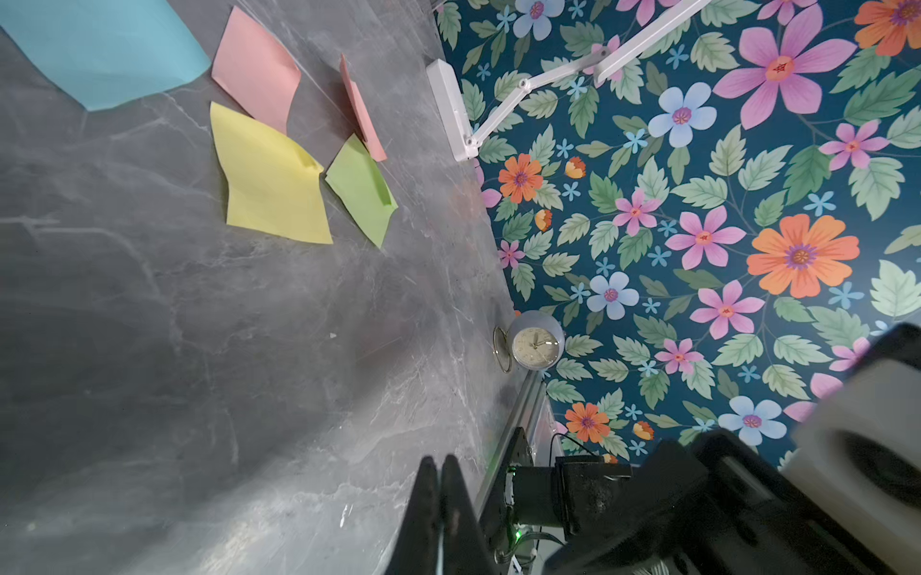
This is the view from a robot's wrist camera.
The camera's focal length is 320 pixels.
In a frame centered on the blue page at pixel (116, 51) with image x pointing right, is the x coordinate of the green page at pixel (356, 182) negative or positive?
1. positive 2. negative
1
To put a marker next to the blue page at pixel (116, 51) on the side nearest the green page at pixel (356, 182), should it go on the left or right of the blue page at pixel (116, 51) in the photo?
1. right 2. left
1
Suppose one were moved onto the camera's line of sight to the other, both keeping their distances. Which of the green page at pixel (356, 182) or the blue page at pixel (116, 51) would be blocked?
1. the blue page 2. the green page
2
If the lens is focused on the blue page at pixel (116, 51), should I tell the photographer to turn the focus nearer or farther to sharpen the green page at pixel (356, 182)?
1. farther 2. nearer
1
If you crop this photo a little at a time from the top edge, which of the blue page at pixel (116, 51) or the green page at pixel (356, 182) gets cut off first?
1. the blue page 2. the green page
1
